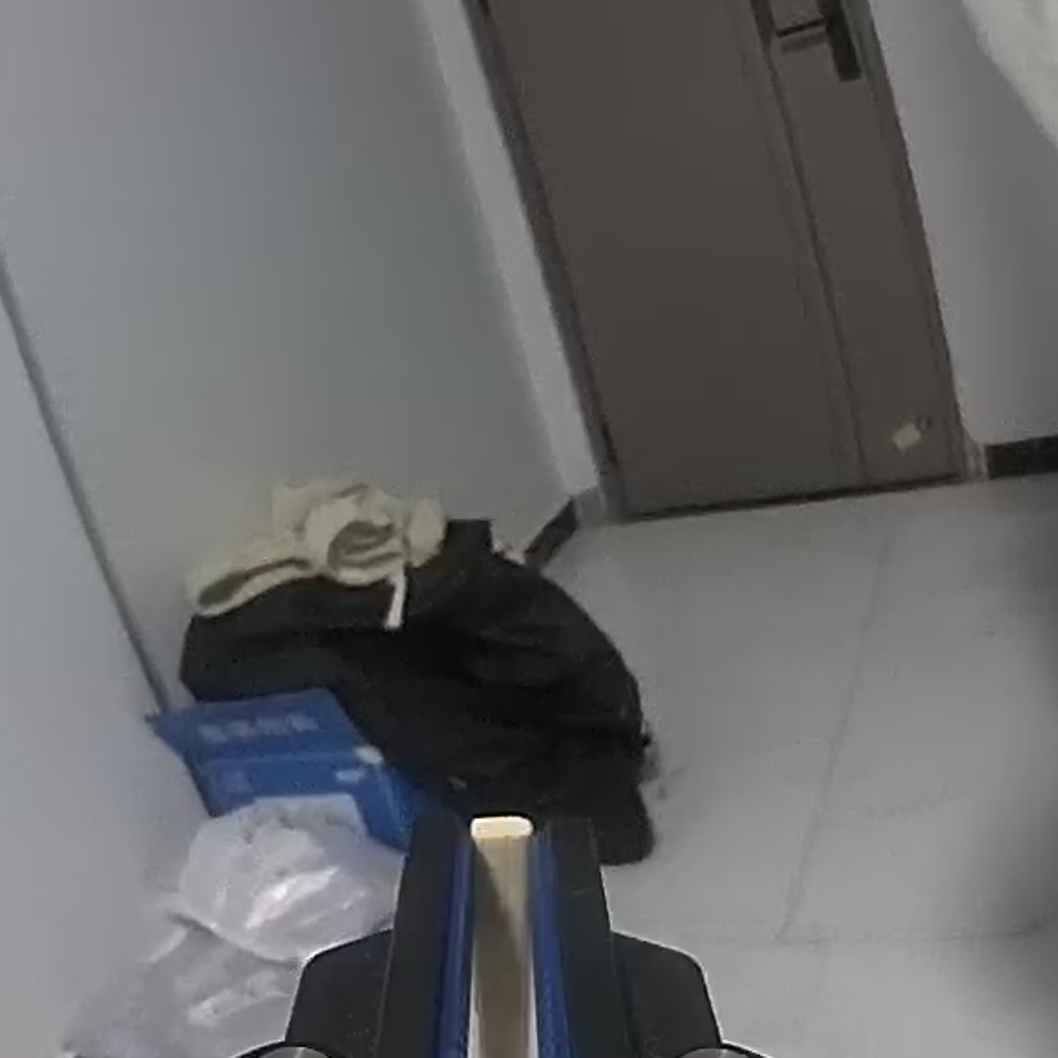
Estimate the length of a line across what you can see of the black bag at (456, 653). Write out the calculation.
True size ≈ 28.7 cm
Endpoints: (403, 773), (500, 556)
Apparent size = sqrt((500 - 403)^2 + (773 - 556)^2) = 238 px
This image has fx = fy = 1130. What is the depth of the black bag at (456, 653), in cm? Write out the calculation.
Distance = focal length * true size / apparent size = 1130 * 28.7 / 238 = 136.3 cm
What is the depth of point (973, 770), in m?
1.37
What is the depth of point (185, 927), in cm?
135.5
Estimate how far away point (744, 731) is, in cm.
163.4
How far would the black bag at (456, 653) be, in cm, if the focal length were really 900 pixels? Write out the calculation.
Distance = focal length * true size / apparent size = 900 * 28.7 / 238 = 108.5 cm
